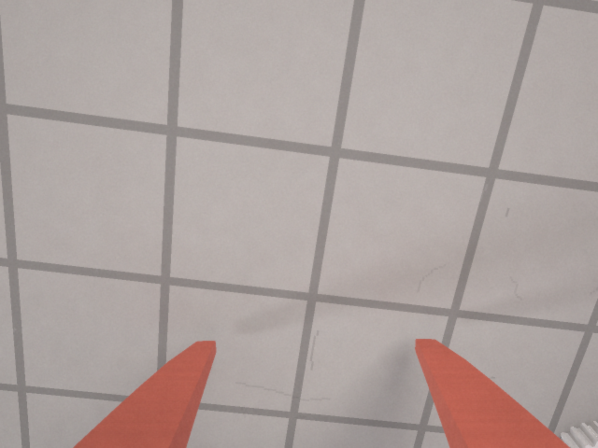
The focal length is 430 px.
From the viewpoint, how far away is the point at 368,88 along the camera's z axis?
4.73 inches

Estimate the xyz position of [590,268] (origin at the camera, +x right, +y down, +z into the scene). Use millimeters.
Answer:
(93, 14, 138)

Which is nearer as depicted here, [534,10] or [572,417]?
[534,10]

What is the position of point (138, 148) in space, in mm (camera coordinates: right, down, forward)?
(-46, -22, 124)

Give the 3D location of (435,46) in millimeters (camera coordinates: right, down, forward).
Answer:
(37, -48, 117)

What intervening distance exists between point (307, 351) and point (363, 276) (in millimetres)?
32

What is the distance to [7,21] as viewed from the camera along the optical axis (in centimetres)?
11.4

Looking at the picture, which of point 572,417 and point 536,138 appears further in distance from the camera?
point 572,417

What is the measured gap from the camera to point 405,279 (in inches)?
5.44

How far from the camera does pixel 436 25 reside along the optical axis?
116mm

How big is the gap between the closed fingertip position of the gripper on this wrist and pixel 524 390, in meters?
0.08

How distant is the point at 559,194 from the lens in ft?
0.43

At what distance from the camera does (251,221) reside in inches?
5.18

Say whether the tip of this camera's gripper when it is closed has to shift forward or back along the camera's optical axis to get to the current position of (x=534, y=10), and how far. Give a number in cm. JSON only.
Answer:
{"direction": "back", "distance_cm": 2.3}

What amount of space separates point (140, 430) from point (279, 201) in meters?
0.07

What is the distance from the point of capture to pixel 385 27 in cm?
11.5

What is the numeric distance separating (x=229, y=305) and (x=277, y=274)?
1.9 cm

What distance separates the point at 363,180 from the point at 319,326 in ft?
0.17

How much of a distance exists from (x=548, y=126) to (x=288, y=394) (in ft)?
0.39

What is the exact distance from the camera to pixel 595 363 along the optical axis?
5.87 inches

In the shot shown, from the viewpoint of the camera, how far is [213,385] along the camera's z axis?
0.490 ft

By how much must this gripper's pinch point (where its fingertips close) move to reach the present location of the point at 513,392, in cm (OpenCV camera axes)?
(7.0, 2.1, 1.5)

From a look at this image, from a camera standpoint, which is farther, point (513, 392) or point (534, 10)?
point (513, 392)

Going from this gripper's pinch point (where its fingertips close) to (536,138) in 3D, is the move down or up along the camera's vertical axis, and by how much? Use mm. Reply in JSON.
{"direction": "up", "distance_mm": 63}
